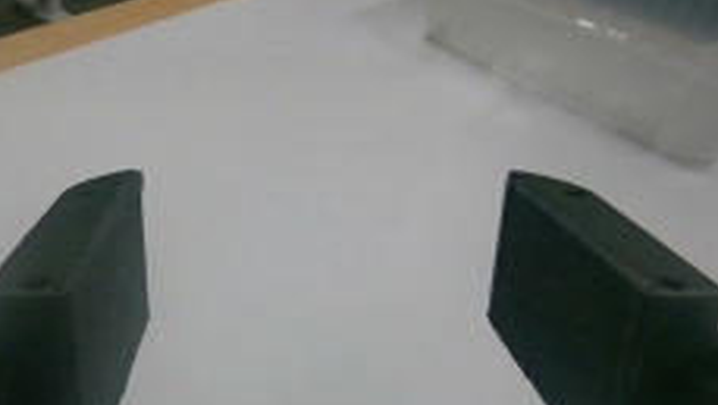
Please tell me the depth of the surface at (224, 328) as seen from the camera. 0.264 metres, roughly.
For this image, is the surface at (145, 64) less than 0.2 metres away from the camera? True or false? false
I'd like the distance from the camera to the surface at (221, 334). It's 0.261 metres away.
How far back from the lens is the surface at (424, 26)? The surface at (424, 26) sits about 0.526 metres away.
please estimate depth for the surface at (186, 318) 0.265 metres.
I want to know how far the surface at (421, 193) is from the camera. The surface at (421, 193) sits about 0.358 metres away.
